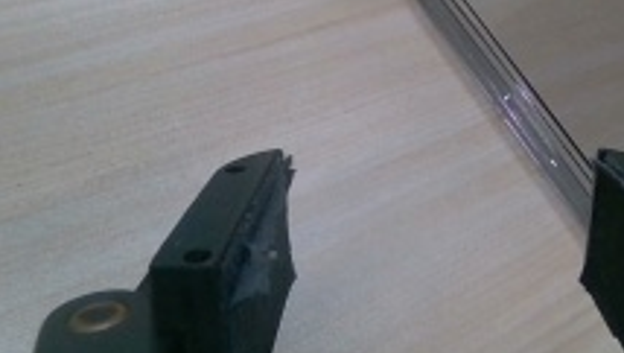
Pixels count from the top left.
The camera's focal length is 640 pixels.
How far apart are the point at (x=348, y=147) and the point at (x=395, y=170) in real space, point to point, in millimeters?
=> 14
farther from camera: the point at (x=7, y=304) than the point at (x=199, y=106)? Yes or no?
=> no
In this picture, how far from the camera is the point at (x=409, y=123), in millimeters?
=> 177
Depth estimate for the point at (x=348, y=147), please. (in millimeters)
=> 168
